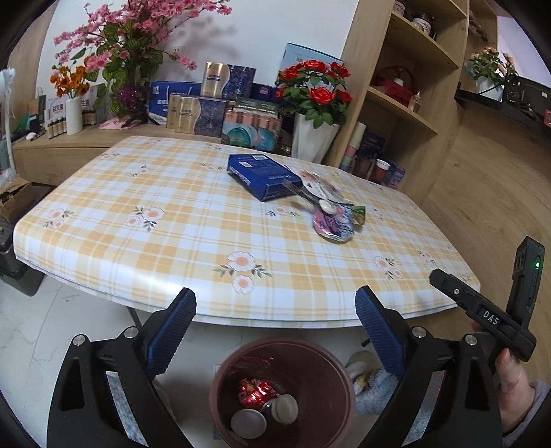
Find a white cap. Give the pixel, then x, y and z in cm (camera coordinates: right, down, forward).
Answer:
[325,205], at (10.0, -4.5, 40.1)

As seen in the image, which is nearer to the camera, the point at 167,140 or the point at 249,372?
the point at 249,372

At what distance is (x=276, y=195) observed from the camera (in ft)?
1.46

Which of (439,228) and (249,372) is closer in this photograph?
(249,372)

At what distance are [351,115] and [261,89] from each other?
1.364ft

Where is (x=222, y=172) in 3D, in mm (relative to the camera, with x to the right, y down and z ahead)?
(-125, -139, 495)

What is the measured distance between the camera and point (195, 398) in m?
0.45

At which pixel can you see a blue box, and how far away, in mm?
[265,173], 446 mm

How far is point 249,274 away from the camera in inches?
10.81

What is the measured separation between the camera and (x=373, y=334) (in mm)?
86

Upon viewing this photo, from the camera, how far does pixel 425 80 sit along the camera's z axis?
0.66 m

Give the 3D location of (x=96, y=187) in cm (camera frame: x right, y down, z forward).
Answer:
(-36.9, -8.5, 31.9)

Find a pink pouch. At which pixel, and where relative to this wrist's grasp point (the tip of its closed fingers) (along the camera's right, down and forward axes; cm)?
(331,224), offset (11.0, -4.3, 26.3)

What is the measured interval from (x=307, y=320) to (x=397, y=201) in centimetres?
67.2

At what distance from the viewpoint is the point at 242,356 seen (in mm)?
331

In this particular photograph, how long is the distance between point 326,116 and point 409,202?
1.680ft

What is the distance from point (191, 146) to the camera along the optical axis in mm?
593

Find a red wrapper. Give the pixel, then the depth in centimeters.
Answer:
[256,392], 42.1 centimeters

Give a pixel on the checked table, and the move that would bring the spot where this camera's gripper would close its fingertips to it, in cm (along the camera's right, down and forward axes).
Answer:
(172, 242), offset (-14.6, -1.6, 15.0)

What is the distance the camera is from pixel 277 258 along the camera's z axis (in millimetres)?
315

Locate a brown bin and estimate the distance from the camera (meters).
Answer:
(220, 376), 0.276 meters

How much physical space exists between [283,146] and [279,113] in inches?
6.24

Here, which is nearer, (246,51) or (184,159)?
(184,159)
